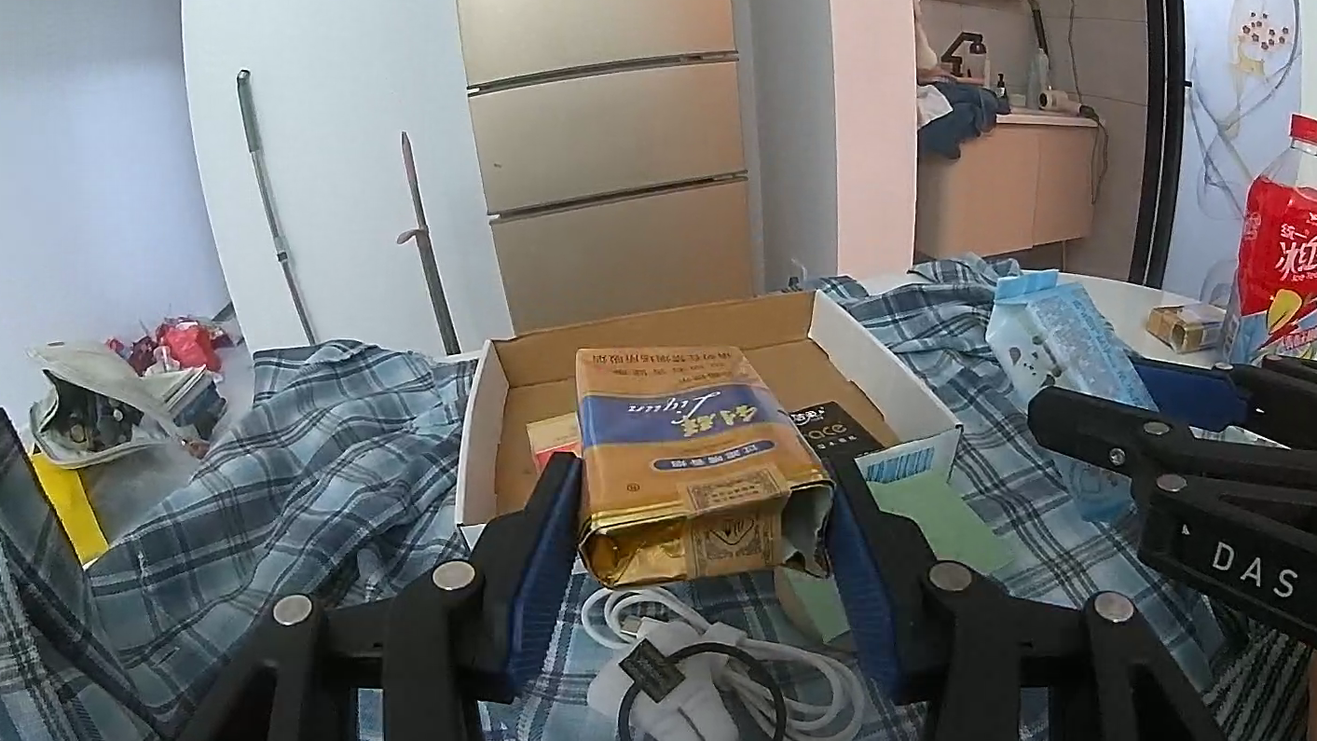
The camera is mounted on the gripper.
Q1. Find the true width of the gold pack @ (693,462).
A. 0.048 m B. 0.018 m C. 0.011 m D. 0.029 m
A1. A. 0.048 m

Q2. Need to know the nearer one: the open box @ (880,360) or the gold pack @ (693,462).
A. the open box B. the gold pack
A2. B. the gold pack

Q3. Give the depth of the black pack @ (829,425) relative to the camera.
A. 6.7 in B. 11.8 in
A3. B. 11.8 in

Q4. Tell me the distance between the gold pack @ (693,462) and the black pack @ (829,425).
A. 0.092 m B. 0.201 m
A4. B. 0.201 m

